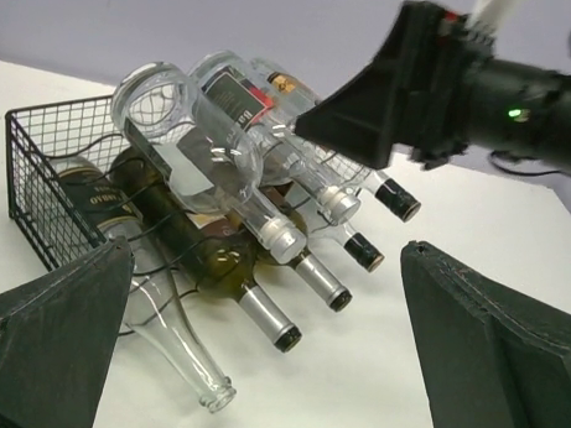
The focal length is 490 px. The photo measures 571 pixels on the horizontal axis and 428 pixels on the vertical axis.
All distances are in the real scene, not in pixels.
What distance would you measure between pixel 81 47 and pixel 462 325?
2.487 ft

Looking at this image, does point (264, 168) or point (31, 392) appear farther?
point (264, 168)

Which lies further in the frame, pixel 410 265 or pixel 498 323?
pixel 410 265

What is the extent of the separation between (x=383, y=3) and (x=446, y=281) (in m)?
0.708

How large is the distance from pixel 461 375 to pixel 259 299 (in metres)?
0.407

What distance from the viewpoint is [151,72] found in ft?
1.572

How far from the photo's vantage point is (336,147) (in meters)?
0.320

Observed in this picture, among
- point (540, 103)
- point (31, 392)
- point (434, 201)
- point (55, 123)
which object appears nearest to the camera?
point (31, 392)

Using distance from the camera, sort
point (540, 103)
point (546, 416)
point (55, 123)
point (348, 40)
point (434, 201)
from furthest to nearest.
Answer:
point (434, 201) → point (348, 40) → point (55, 123) → point (540, 103) → point (546, 416)

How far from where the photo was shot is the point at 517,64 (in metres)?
0.268

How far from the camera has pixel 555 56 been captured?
0.825 metres

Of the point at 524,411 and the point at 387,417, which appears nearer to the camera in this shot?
the point at 524,411

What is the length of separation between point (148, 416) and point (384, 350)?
11.20 inches

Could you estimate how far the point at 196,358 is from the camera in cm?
43.7

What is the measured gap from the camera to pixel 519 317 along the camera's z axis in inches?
3.39

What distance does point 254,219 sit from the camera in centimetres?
44.0

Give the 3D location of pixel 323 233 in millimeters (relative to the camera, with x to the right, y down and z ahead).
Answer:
(50, 24, 633)

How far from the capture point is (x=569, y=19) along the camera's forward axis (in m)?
0.776

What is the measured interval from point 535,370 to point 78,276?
3.75 inches

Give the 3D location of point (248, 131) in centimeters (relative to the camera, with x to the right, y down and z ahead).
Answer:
(-3.8, -8.5, 49.8)

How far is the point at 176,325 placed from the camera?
0.449 metres

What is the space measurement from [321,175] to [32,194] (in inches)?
11.41

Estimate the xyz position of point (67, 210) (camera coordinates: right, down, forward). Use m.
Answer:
(-0.183, -0.003, 0.408)
